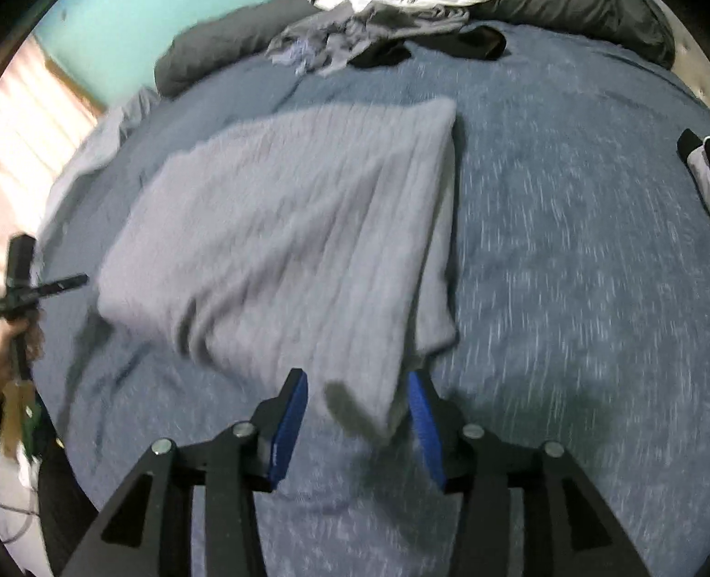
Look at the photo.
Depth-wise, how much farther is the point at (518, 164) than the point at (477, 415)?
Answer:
6.7cm
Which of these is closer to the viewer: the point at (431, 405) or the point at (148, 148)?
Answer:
The point at (431, 405)
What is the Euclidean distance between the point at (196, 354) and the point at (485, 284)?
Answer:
22.8cm
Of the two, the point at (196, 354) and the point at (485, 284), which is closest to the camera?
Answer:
The point at (485, 284)
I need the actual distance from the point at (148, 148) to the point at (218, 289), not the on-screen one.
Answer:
71.4cm
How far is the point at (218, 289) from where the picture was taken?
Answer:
21.4cm
